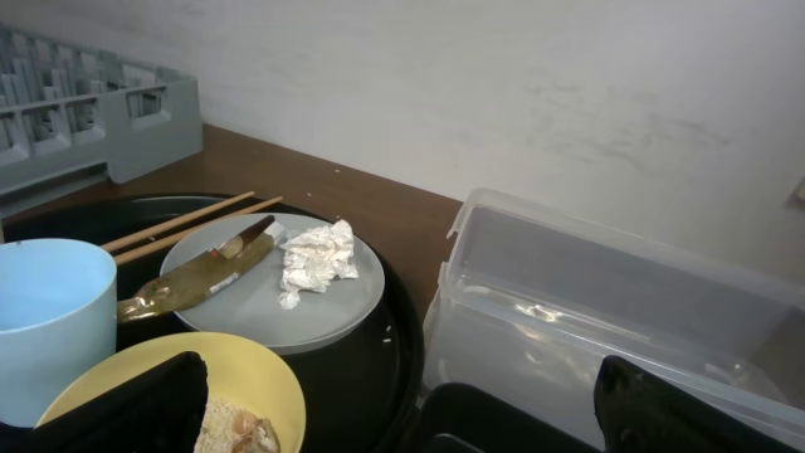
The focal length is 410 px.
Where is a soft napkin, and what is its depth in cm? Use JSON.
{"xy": [320, 251], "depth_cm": 37.4}
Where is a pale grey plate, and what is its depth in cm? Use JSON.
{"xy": [242, 312], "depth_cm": 32.4}
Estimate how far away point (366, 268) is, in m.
0.39
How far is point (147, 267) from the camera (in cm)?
35.2
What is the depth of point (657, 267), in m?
0.38
